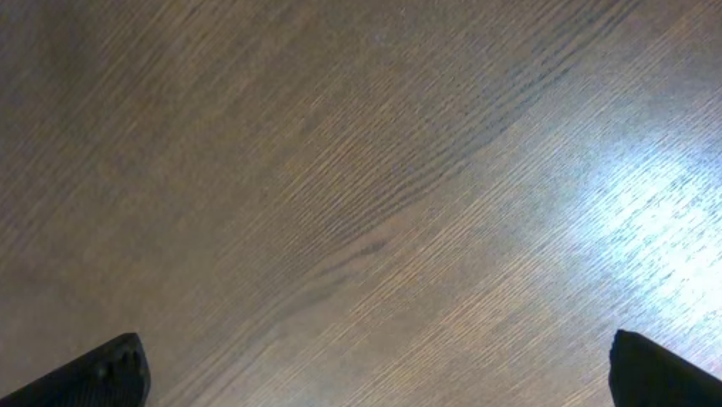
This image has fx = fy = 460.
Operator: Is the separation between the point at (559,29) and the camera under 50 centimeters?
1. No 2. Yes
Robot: 2.
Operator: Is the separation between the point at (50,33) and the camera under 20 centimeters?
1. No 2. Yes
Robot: 1.
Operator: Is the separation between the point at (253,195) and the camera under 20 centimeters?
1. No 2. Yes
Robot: 1.
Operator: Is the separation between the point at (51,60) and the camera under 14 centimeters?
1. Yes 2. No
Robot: 2.
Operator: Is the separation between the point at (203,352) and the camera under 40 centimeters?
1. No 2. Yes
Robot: 2.
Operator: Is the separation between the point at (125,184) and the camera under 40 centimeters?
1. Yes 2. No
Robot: 1.
